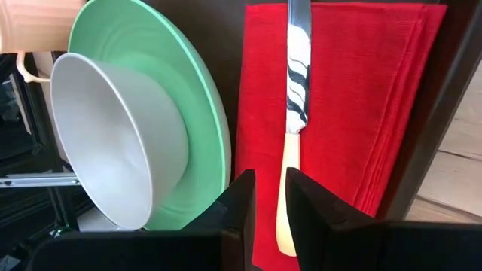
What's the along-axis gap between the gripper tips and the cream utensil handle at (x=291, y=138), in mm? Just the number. 77
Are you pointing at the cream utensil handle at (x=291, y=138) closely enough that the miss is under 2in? yes
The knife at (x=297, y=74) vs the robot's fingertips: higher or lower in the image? higher
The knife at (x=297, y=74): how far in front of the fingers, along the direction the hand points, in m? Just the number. 0.068
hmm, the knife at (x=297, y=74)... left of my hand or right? right
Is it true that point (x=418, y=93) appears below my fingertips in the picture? no
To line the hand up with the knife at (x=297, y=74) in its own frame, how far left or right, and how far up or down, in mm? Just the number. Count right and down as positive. [23, -37]
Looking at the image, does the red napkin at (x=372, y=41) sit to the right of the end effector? yes
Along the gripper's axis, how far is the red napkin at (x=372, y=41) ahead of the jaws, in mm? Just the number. 49
